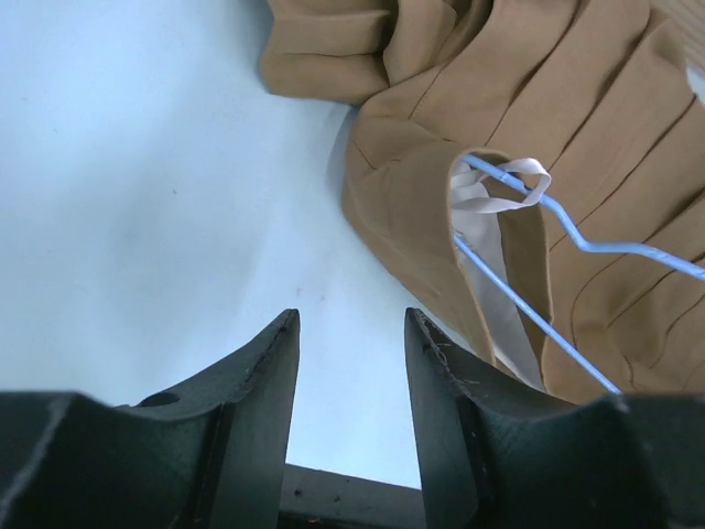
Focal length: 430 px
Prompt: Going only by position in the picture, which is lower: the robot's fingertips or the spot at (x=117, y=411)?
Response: the spot at (x=117, y=411)

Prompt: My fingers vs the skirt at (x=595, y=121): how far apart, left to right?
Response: 0.149 metres right

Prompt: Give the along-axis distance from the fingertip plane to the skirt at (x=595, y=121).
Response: approximately 0.153 metres

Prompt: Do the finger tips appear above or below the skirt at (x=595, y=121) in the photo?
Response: below

